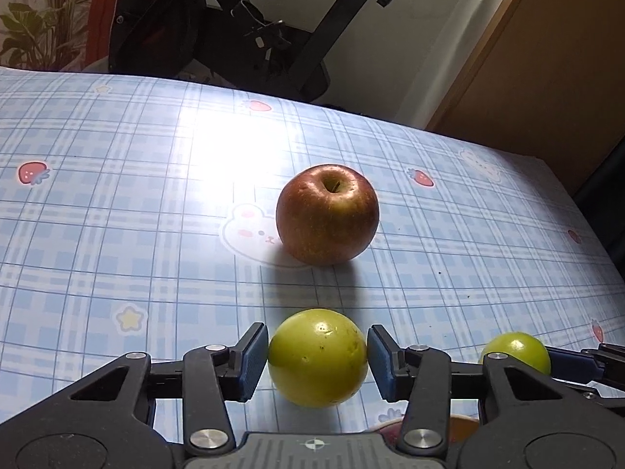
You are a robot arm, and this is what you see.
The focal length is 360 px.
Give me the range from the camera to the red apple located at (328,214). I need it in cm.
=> Approximately 20.2cm.
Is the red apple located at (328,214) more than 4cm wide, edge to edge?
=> Yep.
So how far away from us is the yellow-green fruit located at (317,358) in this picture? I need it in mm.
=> Approximately 141mm.
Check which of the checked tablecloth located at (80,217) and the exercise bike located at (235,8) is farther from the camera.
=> The exercise bike.
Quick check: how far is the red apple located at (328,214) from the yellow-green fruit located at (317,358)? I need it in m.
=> Approximately 0.087m.
